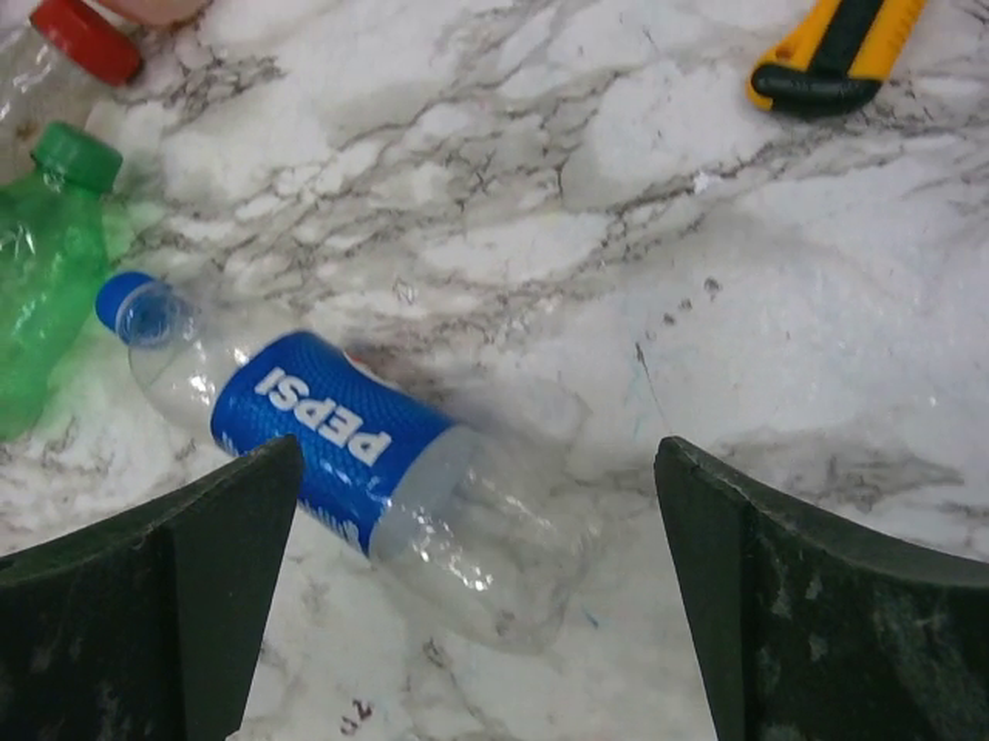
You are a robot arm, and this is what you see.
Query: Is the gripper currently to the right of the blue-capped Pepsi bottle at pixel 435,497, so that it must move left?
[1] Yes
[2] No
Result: [1] Yes
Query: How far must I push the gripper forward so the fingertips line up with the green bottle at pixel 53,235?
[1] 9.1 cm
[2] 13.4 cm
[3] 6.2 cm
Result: [2] 13.4 cm
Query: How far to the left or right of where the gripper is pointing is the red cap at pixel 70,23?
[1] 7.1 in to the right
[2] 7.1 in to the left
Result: [2] 7.1 in to the left
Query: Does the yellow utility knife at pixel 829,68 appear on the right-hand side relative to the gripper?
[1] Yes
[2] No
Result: [1] Yes
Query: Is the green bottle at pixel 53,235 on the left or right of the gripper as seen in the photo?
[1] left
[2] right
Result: [1] left
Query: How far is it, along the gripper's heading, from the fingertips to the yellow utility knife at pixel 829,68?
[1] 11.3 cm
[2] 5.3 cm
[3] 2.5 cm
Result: [1] 11.3 cm
